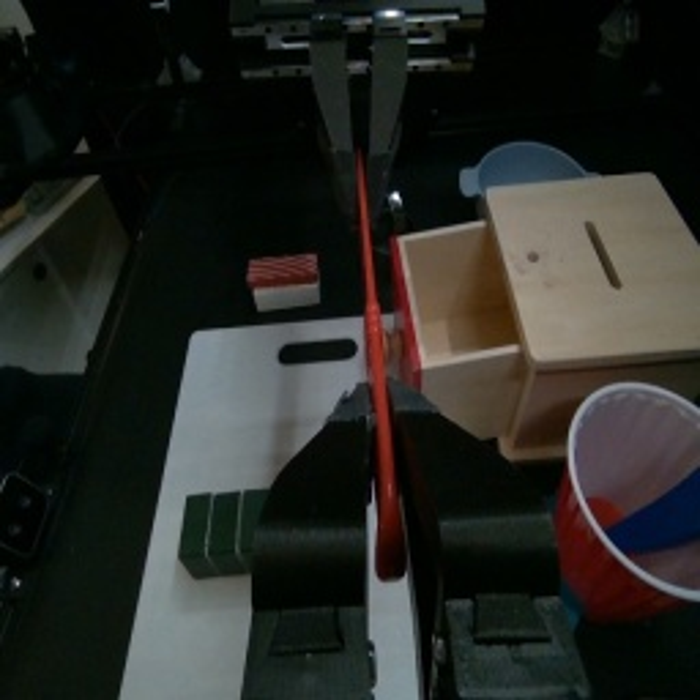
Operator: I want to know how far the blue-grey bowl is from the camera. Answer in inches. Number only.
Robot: 20.5
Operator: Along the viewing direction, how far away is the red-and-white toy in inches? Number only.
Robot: 17.1
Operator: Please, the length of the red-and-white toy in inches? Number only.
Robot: 2.7
